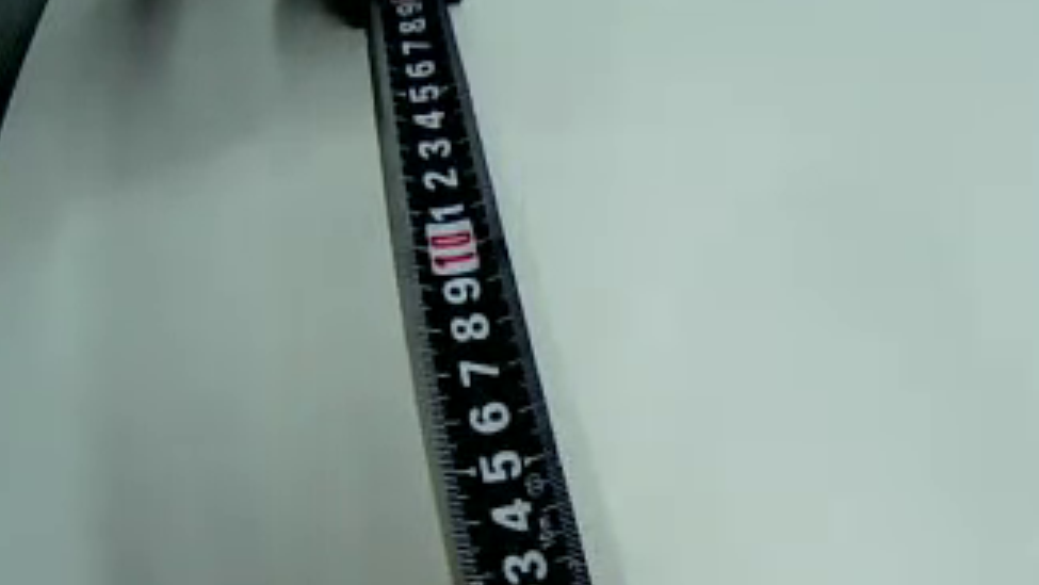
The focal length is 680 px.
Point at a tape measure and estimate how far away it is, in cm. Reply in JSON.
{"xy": [516, 561], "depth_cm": 12.4}
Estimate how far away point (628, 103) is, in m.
0.175
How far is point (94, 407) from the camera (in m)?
0.154
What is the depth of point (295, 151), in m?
0.176
